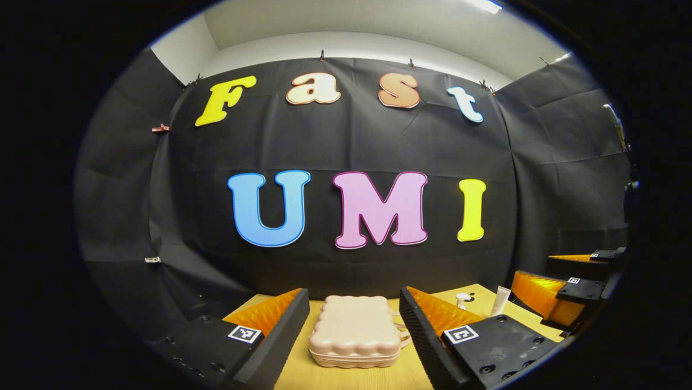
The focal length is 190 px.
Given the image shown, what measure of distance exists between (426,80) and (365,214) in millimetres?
905

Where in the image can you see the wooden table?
(356, 389)

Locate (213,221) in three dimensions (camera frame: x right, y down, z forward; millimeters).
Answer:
(-570, 119, 669)

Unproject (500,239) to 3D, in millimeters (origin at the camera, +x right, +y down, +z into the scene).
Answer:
(796, 254, 732)

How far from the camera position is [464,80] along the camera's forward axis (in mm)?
880

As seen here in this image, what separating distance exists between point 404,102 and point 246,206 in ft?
2.80

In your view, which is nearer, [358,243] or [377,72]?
[358,243]

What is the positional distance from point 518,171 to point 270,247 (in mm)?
1367

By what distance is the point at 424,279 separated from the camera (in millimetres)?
717

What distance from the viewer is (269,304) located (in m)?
0.11

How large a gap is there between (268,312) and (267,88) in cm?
96.7

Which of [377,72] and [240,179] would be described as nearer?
[240,179]

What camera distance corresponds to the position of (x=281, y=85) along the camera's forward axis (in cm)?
73.1

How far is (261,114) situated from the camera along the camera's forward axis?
2.321 feet

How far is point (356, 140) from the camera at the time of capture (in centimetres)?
72.7

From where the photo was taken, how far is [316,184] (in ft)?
2.30

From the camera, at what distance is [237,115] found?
0.70 meters
